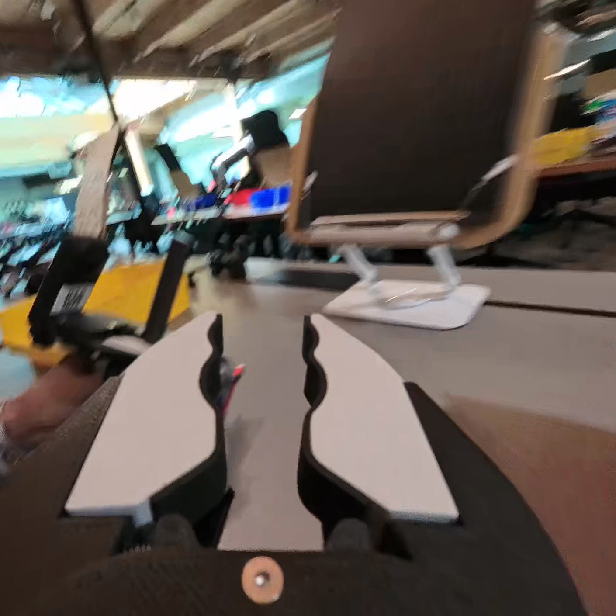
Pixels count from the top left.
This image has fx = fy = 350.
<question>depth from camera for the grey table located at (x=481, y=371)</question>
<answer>Around 409 mm</answer>
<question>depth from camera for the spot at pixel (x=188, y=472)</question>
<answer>Around 64 mm</answer>
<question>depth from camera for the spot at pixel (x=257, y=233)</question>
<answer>Around 2607 mm</answer>
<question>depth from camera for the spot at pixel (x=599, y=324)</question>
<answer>Around 476 mm</answer>
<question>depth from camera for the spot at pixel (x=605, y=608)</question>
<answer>Around 196 mm</answer>
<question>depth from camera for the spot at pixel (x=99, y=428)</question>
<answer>Around 71 mm</answer>
